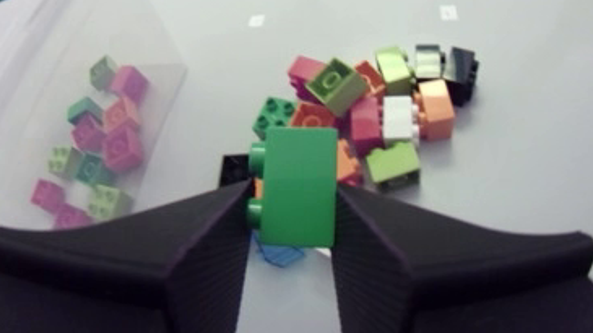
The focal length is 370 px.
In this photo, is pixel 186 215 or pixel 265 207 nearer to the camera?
pixel 186 215

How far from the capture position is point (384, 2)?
32.4 centimetres

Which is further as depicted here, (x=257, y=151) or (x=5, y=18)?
(x=5, y=18)

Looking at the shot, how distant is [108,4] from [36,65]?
0.083 m

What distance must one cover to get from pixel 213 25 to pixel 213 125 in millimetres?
135

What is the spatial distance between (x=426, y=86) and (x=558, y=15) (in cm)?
17.3

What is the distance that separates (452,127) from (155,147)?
0.260 metres

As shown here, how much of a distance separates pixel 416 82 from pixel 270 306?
7.46 inches

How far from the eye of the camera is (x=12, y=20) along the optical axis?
27.8 centimetres

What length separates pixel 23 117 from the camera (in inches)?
7.23

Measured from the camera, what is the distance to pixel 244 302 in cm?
25.2

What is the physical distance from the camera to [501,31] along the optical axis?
0.272 m

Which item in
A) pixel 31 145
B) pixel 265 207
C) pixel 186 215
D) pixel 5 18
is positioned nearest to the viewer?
pixel 186 215

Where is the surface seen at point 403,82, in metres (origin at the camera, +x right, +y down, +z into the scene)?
(0.078, -0.059, 0.253)

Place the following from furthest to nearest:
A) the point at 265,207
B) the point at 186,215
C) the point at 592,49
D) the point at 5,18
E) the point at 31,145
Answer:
the point at 5,18 → the point at 592,49 → the point at 31,145 → the point at 265,207 → the point at 186,215

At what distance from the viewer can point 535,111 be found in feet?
0.783

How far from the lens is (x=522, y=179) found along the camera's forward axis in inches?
8.87

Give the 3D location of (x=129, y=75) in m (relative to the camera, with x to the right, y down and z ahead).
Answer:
(-0.140, -0.071, 0.278)

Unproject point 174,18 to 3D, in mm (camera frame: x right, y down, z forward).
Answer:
(-152, -178, 410)

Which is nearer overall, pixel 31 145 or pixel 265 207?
pixel 265 207

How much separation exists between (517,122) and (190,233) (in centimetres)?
26.1

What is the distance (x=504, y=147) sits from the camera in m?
0.238

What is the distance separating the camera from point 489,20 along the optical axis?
280mm
